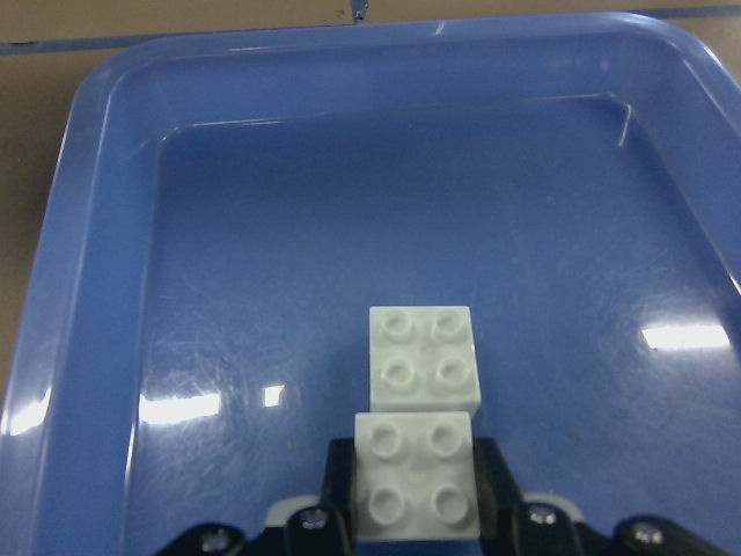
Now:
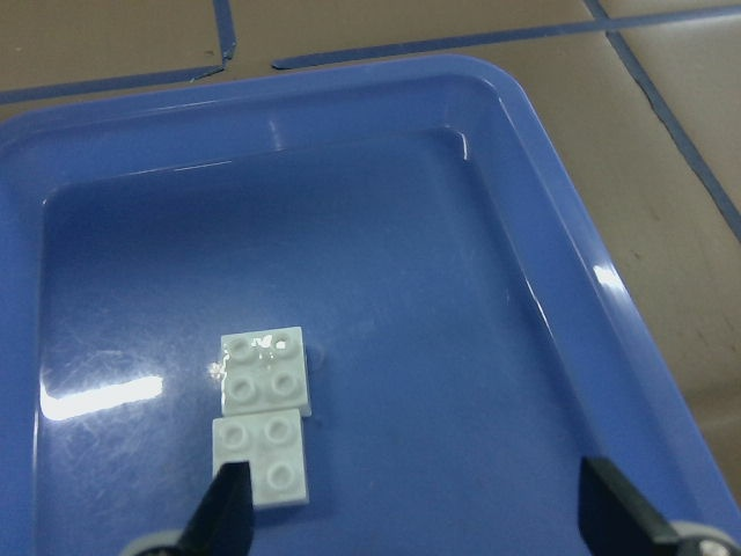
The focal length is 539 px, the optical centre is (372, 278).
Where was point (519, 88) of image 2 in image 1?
[708, 50]
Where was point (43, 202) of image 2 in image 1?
[158, 142]
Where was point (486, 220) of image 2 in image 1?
[667, 197]
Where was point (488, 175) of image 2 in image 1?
[664, 148]
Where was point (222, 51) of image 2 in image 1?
[354, 11]
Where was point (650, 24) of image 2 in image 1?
out of view
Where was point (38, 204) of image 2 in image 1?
[153, 144]
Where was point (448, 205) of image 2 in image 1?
[620, 178]
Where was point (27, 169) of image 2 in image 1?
[146, 102]
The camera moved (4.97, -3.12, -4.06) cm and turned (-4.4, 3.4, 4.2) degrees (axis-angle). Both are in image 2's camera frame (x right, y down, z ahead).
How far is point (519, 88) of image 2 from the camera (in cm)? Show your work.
Same point in image 1: (708, 50)
Lens distortion: small
Corrected for the turn = (708, 50) rotated by (4.4, -3.4, -4.2) degrees = (658, -15)
Shift in x = 658 − 519 = 139 px
Pixels from centre = 658 − 372 = 286 px
Depth = (focal length × move right − pixels from centre × move ahead) ÷ shift = (539 × 4.97 − 286 × (-4.06)) ÷ 139 = (2678.83 − (-1161.16)) ÷ 139 = 3839.99 ÷ 139 = 27.6 cm
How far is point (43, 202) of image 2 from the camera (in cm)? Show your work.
Same point in image 1: (158, 142)
Lens distortion: small
Corrected for the turn = (158, 142) rotated by (4.4, -3.4, -4.2) degrees = (103, 111)
Shift in y = 111 − 202 = -91 px
Pixels from centre = 111 − 278 = -167 px
Depth = (focal length × move down − pixels from centre × move ahead) ÷ shift = (539 × (-3.12) − (-167) × (-4.06)) ÷ (-91) = (-1681.68 − 678.02) ÷ (-91) = -2359.7 ÷ (-91) = 25.9 cm
